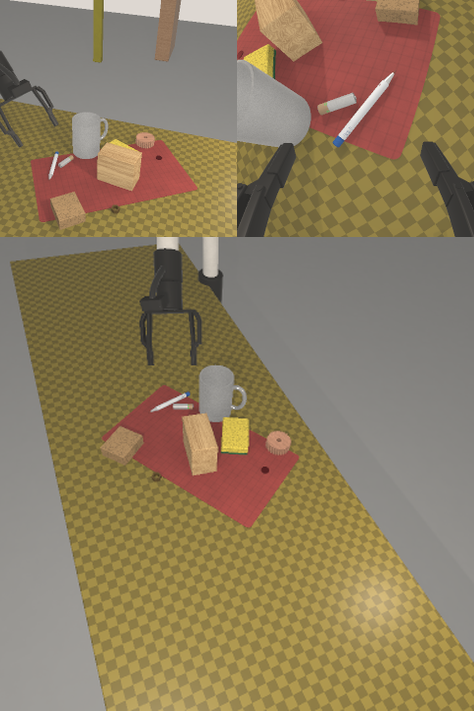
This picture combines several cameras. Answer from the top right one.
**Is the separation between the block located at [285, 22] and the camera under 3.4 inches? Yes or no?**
no

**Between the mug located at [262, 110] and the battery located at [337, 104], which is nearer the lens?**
mug

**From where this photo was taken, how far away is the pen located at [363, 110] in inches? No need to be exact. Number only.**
9

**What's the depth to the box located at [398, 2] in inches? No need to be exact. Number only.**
9

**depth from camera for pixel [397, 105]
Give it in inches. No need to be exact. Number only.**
9

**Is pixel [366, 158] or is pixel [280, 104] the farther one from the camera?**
pixel [366, 158]

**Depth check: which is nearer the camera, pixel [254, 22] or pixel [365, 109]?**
pixel [365, 109]

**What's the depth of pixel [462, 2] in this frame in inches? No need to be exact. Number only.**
9

